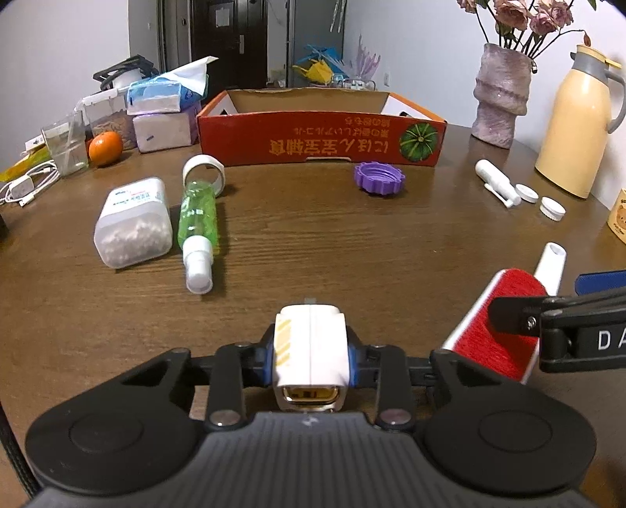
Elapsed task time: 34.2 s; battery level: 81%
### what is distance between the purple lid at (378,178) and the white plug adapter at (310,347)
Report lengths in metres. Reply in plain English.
The distance from the purple lid at (378,178) to the white plug adapter at (310,347) is 0.245 m.

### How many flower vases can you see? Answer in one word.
One

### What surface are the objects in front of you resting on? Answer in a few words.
A brown wooden table

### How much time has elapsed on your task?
The elapsed task time is 34.2 seconds.

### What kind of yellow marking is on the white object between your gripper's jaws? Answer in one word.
Stripes

